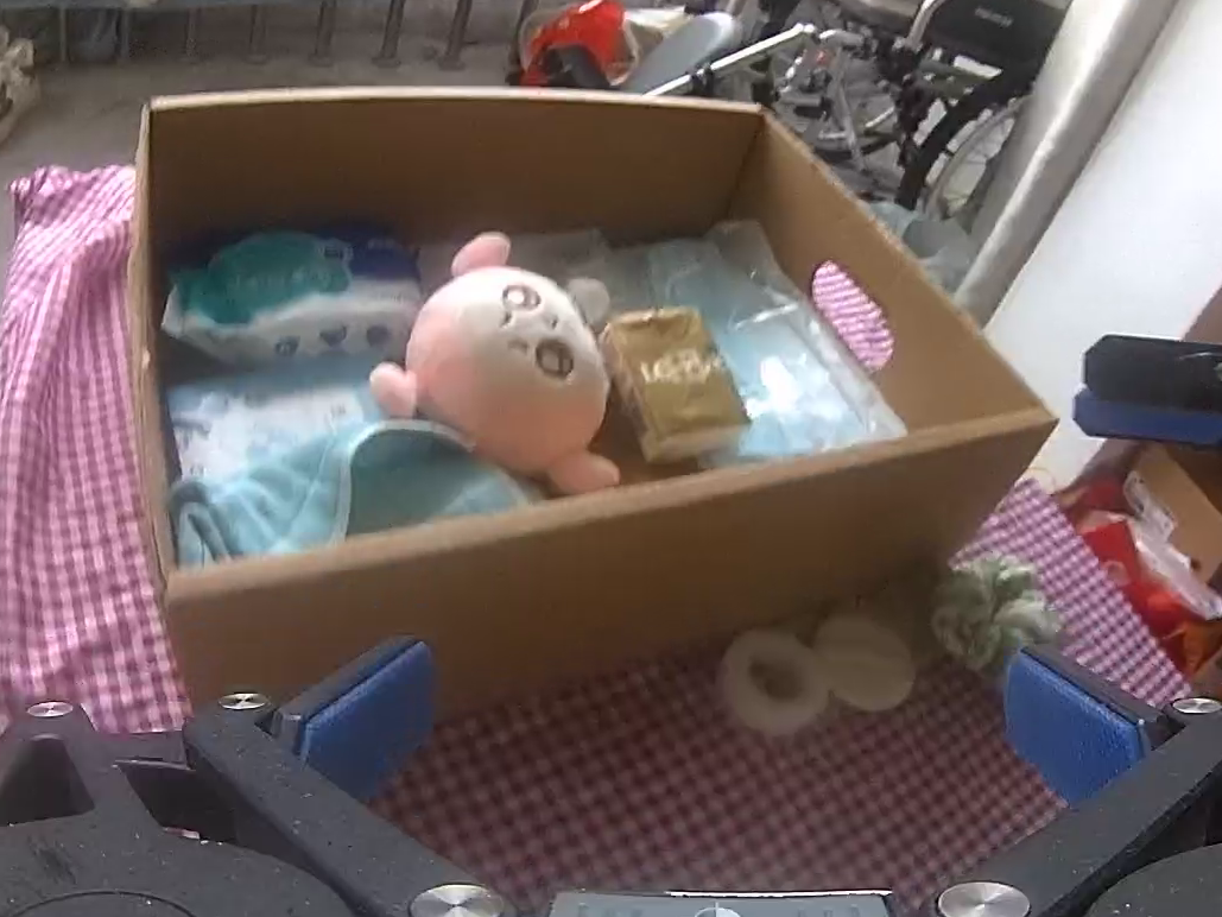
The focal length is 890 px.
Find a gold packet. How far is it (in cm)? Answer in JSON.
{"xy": [672, 384], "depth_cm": 41.4}
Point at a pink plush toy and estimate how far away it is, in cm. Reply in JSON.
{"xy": [512, 360], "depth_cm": 35.4}
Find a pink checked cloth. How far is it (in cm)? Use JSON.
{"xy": [672, 788], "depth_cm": 32.2}
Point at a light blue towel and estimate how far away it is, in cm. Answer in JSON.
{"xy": [340, 491], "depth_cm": 31.0}
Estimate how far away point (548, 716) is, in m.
0.325
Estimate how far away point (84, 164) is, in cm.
112.5
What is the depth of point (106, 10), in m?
1.243
